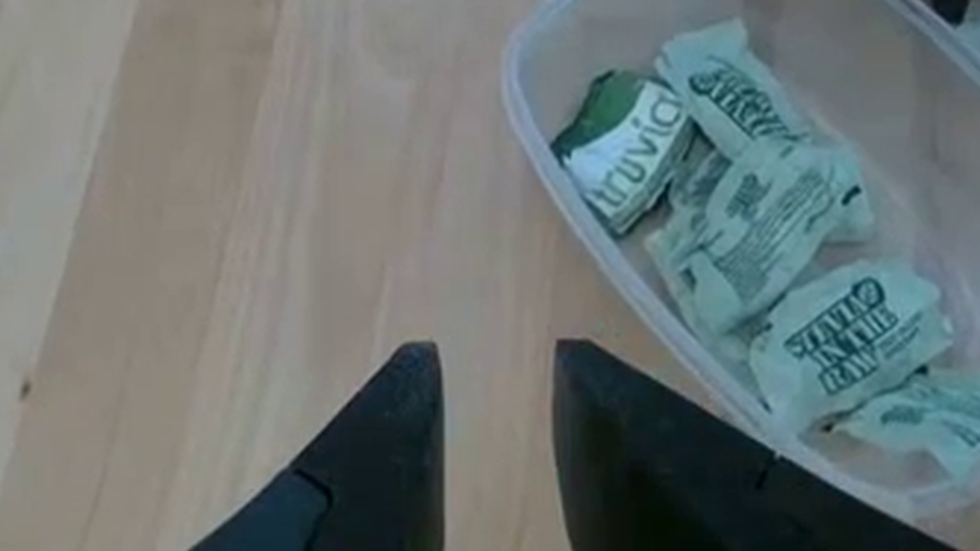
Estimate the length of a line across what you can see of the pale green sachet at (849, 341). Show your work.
Actual size ≈ 3.1 cm
Edge pixels: (819, 280), (875, 393)
Apparent size = √((875 − 819)² + (393 − 280)²) = 126 px
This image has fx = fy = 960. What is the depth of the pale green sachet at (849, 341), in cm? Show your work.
Depth = focal length × actual size / apparent size = 960 × 3.1 / 126 = 23.6 cm
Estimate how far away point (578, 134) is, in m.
0.27
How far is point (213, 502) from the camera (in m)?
0.25
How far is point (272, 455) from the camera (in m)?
0.25
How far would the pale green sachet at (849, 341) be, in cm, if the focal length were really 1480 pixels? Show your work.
Depth = focal length × actual size / apparent size = 1480 × 3.1 / 126 = 36.4 cm
